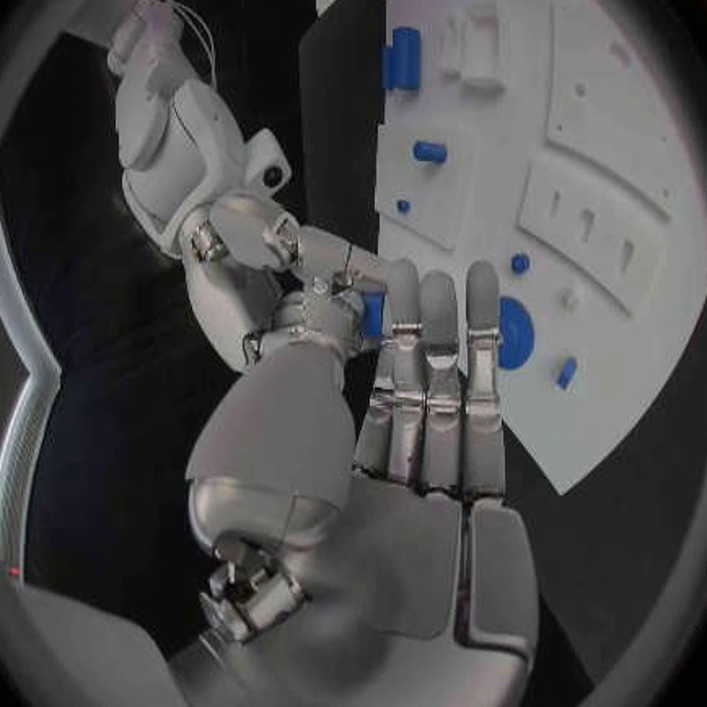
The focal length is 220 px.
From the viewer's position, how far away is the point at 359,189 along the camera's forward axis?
333 mm

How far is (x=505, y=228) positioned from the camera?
162 millimetres

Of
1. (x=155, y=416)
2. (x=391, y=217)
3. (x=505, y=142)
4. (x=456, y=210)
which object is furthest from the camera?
(x=155, y=416)

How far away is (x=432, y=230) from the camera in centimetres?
22.2

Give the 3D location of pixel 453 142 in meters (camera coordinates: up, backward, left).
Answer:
(0.161, -0.164, -0.098)

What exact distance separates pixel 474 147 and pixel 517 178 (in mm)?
49

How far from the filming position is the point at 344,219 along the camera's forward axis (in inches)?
15.60

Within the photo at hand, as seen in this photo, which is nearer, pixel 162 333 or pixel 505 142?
pixel 505 142

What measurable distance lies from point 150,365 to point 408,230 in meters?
1.248

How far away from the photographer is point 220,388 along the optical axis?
793 millimetres

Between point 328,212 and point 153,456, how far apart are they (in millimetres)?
882

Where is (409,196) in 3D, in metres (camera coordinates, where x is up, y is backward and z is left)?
(0.147, -0.232, -0.067)

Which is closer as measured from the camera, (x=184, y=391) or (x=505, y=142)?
(x=505, y=142)

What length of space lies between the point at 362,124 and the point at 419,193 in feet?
0.527

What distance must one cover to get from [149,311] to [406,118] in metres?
1.623

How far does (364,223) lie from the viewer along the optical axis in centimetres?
35.2

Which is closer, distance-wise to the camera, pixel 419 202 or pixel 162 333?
pixel 419 202

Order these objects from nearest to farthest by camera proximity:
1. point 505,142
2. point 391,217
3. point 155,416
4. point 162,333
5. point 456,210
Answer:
1. point 505,142
2. point 456,210
3. point 391,217
4. point 155,416
5. point 162,333

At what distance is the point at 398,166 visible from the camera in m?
0.229

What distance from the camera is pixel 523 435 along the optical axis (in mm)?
194

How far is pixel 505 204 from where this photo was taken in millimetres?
154

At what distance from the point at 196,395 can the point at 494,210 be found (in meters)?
1.004

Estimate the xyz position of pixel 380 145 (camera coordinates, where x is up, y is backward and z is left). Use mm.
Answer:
(215, -239, -37)
